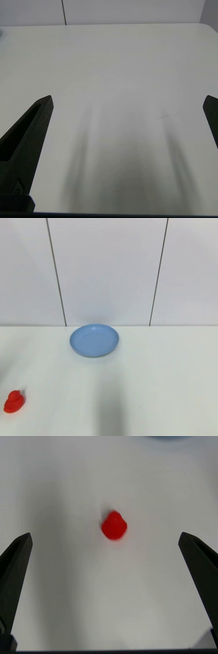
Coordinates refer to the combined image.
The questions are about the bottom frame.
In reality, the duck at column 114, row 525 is 42 mm wide.
